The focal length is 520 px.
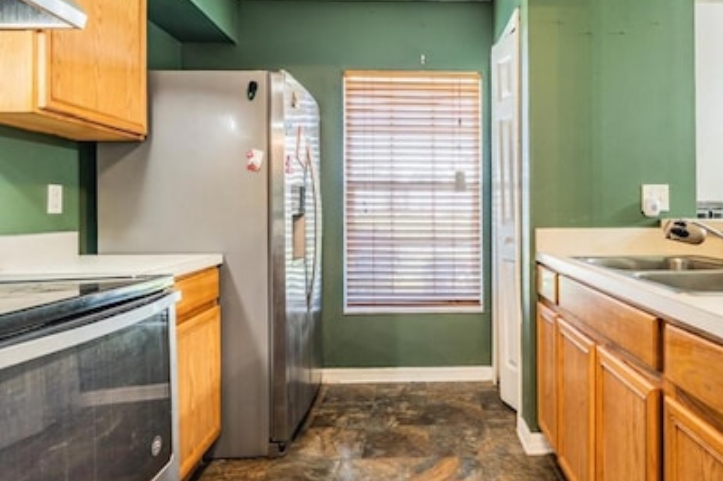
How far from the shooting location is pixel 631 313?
1.32m

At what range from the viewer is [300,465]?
92.2 inches

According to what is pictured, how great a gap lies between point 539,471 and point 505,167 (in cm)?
152

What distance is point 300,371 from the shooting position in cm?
269

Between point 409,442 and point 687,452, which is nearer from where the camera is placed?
point 687,452

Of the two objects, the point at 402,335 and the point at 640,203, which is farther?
the point at 402,335

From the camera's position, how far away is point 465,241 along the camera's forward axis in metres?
3.31

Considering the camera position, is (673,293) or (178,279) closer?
(673,293)

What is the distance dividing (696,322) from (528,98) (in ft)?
4.97

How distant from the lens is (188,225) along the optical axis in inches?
92.8

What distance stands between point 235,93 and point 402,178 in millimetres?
1309

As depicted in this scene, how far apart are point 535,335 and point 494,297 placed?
877 mm

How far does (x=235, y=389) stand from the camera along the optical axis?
2.41 metres

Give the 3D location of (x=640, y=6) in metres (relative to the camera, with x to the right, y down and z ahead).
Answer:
(1.28, -1.07, 2.19)

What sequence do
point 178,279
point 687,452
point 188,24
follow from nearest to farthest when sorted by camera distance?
point 687,452 < point 178,279 < point 188,24

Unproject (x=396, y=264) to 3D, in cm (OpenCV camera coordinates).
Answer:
(24, 15, 337)

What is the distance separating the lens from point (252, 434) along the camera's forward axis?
2421mm

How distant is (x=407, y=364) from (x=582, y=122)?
1876mm

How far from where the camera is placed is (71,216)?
2382 millimetres

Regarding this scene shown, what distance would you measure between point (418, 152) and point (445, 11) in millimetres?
922

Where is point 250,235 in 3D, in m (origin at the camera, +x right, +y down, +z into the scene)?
(-0.46, -0.02, 2.34)

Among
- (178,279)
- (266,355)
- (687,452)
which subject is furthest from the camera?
(266,355)

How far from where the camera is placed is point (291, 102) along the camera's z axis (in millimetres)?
2494
